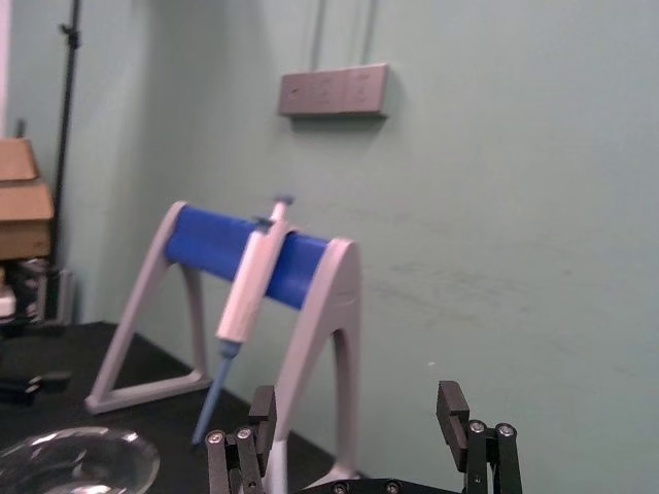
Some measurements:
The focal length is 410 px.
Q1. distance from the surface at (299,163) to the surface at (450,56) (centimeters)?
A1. About 37.1 cm apart.

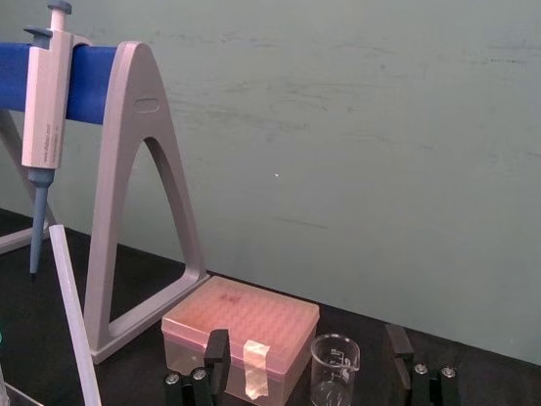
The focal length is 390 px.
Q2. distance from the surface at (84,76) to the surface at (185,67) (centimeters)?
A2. About 43.3 cm apart.

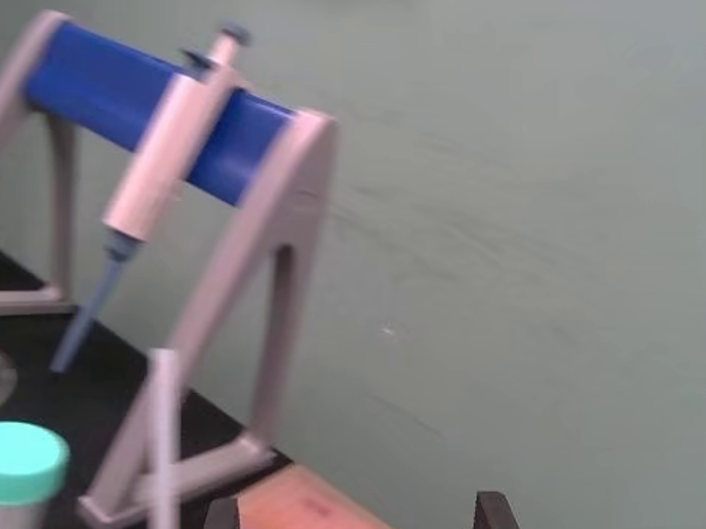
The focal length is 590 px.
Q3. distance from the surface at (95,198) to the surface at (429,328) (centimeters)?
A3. About 61.7 cm apart.

